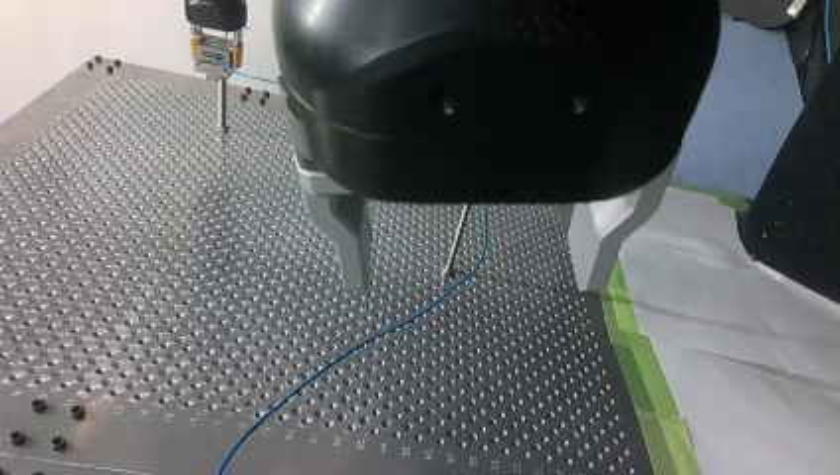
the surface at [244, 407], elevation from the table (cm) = 0.0
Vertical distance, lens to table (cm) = 44.3
